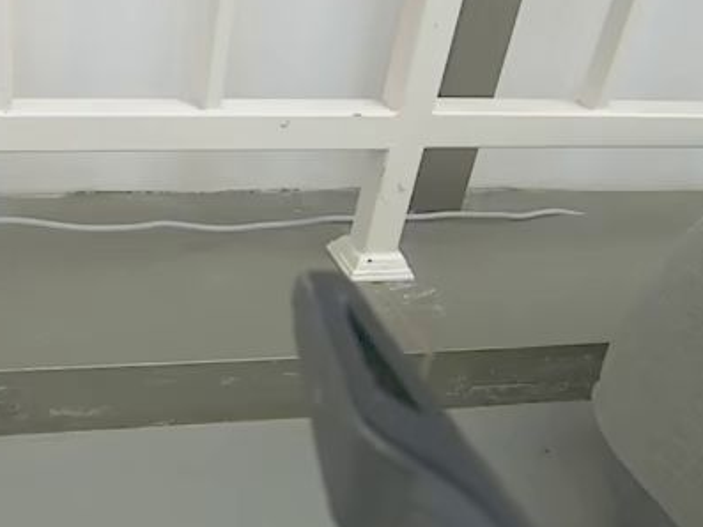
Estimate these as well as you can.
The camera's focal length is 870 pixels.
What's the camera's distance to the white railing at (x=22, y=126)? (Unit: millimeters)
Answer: The white railing at (x=22, y=126) has a depth from the camera of 726 millimeters.
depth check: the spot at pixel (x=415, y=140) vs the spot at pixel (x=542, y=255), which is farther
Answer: Of the spot at pixel (x=415, y=140) and the spot at pixel (x=542, y=255), the more distant from the viewpoint is the spot at pixel (x=542, y=255).
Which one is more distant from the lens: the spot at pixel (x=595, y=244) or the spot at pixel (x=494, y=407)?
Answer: Between the spot at pixel (x=494, y=407) and the spot at pixel (x=595, y=244), the one that lies farther from the camera is the spot at pixel (x=595, y=244).
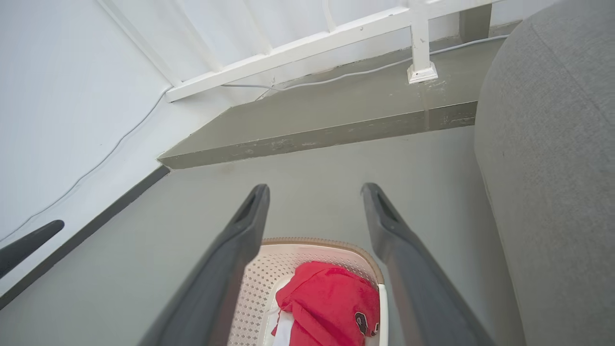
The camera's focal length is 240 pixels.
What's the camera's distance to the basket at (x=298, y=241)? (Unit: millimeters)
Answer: The basket at (x=298, y=241) has a depth from the camera of 407 millimeters.
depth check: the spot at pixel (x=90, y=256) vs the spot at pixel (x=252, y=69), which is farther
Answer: Of the spot at pixel (x=90, y=256) and the spot at pixel (x=252, y=69), the more distant from the viewpoint is the spot at pixel (x=90, y=256).
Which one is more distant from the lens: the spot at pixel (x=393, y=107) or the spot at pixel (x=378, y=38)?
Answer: Between the spot at pixel (x=378, y=38) and the spot at pixel (x=393, y=107), the one that lies farther from the camera is the spot at pixel (x=378, y=38).
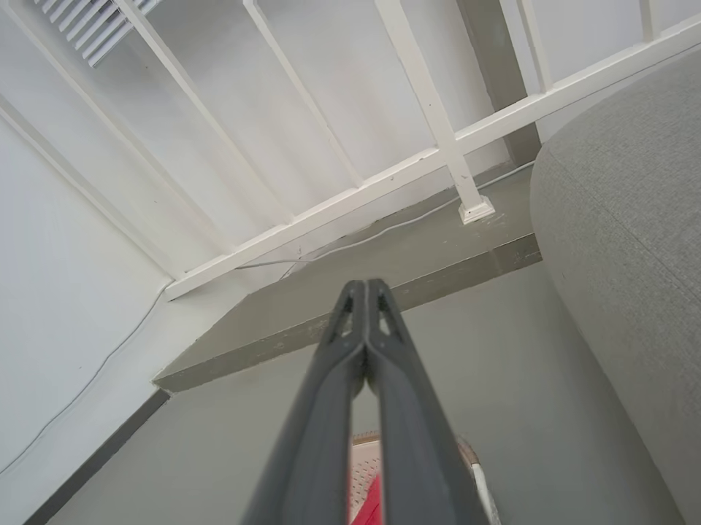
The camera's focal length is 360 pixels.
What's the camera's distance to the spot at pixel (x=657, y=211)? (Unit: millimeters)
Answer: The spot at pixel (x=657, y=211) has a depth from the camera of 254 millimeters.
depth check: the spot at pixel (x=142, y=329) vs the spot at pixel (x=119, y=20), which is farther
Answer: Of the spot at pixel (x=142, y=329) and the spot at pixel (x=119, y=20), the more distant from the viewpoint is the spot at pixel (x=142, y=329).
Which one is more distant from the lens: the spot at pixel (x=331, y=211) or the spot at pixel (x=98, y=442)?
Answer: Between the spot at pixel (x=98, y=442) and the spot at pixel (x=331, y=211), the one that lies farther from the camera is the spot at pixel (x=98, y=442).
